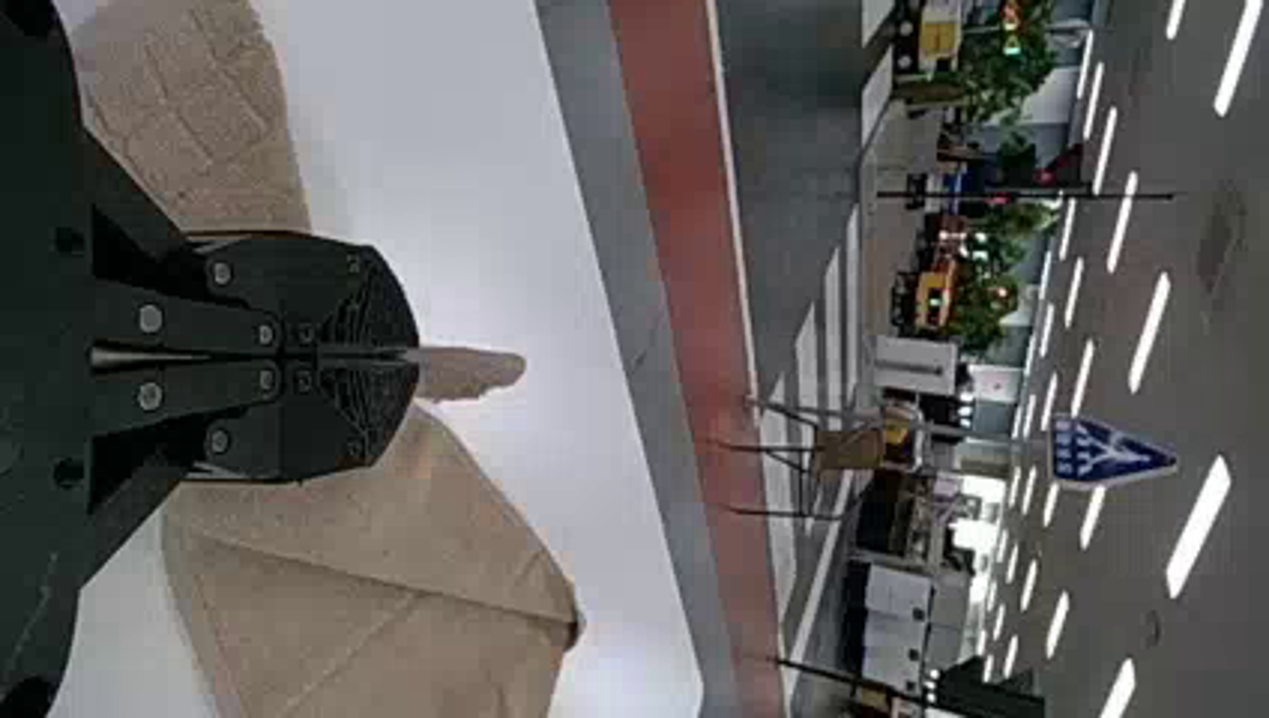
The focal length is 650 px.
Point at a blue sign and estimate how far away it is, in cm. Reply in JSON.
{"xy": [1099, 456], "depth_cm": 302.4}
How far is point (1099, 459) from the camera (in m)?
3.015
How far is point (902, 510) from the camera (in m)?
9.687
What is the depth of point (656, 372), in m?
2.670
